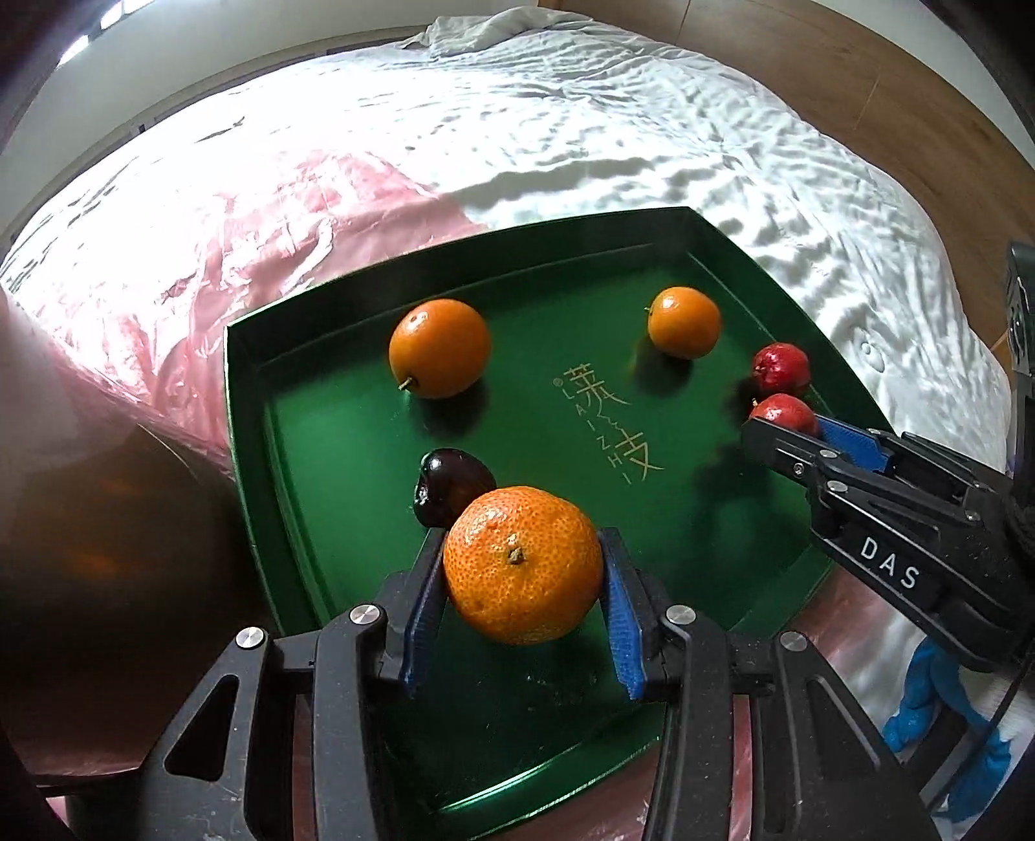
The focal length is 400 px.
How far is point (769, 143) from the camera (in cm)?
38.4
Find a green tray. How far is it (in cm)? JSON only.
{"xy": [576, 410], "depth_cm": 17.3}
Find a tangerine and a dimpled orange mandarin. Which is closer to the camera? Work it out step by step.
Tangerine: pixel (440, 345), depth ≈ 14.2 cm
Dimpled orange mandarin: pixel (522, 561), depth ≈ 9.1 cm
Depths: 9.1 < 14.2
Closer: dimpled orange mandarin
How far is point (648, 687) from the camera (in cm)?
6.3
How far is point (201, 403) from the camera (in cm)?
14.7
